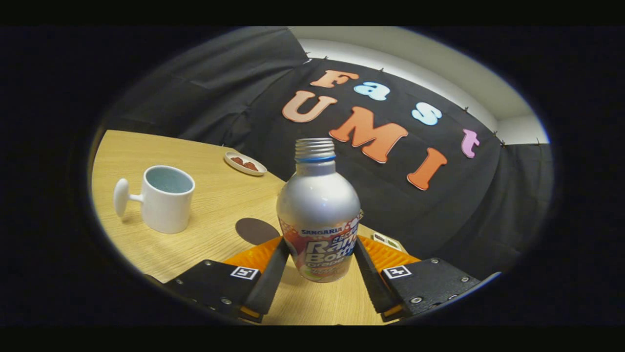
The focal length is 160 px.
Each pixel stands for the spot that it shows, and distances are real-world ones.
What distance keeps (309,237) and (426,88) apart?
1218 millimetres

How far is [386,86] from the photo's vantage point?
758 mm

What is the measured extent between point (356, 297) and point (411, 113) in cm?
101.3

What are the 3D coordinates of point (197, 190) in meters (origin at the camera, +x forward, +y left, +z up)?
(0.301, 0.284, -0.021)

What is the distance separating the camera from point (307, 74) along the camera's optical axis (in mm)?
870

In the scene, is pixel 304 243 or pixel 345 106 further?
pixel 345 106

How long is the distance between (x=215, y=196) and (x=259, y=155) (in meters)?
0.722

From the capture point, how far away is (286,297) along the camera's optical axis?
17.7cm

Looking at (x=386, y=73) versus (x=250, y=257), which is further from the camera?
(x=386, y=73)

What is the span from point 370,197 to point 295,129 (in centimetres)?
63.2

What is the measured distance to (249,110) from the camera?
0.941 meters

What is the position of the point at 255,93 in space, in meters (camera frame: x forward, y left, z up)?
(0.868, 0.421, 0.692)

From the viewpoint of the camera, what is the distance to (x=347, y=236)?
109 mm

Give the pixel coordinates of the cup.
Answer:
(163, 198)

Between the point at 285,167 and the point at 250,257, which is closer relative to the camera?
the point at 250,257

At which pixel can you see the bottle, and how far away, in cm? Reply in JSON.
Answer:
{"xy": [318, 215], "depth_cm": 9.6}

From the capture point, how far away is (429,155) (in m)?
0.742

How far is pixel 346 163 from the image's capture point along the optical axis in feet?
2.845

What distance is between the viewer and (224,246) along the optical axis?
0.216m
